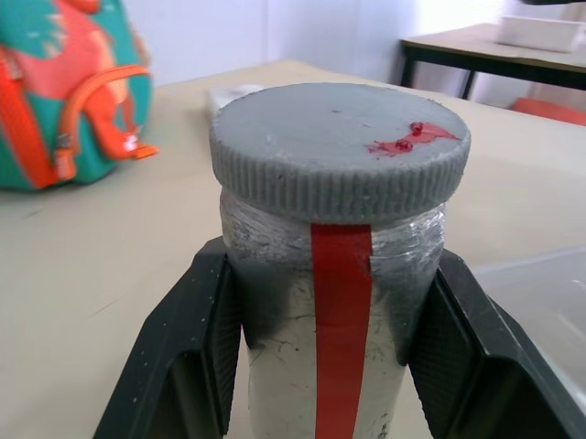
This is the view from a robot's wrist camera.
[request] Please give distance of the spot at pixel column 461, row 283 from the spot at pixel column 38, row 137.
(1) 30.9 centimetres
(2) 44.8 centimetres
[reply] 1
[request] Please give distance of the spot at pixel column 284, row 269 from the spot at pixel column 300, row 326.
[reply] 1.2 centimetres
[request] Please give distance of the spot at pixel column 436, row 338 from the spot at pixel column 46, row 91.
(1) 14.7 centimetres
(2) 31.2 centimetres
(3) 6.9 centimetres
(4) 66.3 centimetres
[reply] 2
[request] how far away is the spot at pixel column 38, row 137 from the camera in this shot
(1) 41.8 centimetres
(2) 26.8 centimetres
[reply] 2
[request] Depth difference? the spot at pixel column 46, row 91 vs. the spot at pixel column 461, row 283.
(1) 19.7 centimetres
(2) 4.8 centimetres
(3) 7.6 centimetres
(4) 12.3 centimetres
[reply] 1
